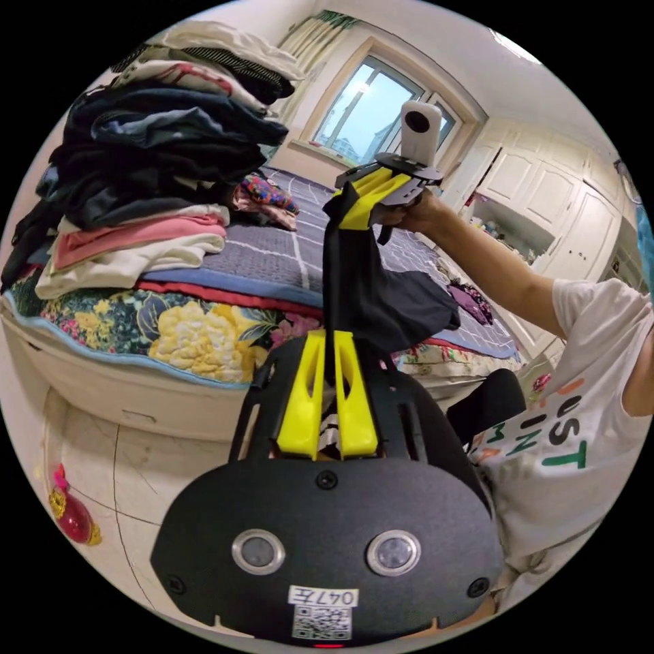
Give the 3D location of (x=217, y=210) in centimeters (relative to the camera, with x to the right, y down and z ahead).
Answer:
(-20.6, -22.2, 27.3)

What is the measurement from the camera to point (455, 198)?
1.760 m

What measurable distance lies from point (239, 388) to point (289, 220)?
0.493m

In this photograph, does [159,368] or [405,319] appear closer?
[159,368]

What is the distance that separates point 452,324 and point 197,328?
2.422 ft

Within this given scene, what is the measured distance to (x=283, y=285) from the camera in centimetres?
30.7

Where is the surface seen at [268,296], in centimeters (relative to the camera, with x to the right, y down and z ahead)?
(-9.2, -5.4, 27.8)

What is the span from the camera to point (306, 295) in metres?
0.314

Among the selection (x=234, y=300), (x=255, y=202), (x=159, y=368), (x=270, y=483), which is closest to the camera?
(x=270, y=483)

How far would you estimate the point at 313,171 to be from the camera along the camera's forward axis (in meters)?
1.807

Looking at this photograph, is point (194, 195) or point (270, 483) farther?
point (194, 195)

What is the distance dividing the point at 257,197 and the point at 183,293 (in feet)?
1.077

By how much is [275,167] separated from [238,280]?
7.764 ft

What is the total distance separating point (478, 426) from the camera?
0.562m

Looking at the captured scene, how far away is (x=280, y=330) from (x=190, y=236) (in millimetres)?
209

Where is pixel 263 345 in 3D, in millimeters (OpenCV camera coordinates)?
(-89, 18, 250)

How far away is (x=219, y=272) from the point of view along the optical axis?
255 mm

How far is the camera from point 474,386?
69.8 cm

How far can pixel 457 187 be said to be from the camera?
1.715 m

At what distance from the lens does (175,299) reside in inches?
8.02

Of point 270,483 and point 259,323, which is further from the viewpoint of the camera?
point 259,323

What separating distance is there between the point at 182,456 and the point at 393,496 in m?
0.818

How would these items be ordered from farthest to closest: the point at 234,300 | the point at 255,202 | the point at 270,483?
the point at 255,202, the point at 234,300, the point at 270,483
